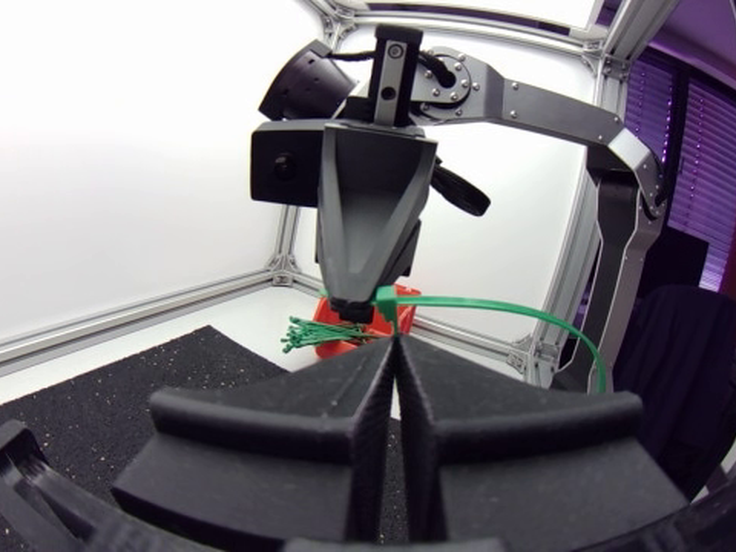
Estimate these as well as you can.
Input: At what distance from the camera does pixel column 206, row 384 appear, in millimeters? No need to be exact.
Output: 457 mm
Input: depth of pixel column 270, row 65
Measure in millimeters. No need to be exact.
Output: 682 mm
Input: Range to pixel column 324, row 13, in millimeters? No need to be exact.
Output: 738 mm
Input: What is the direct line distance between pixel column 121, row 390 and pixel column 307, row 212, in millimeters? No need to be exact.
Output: 671 mm
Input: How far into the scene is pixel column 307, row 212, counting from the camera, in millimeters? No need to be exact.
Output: 930 mm
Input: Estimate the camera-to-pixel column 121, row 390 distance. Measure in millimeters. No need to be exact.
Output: 375 mm
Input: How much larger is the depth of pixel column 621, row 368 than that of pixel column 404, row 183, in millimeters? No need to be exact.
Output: 642 mm
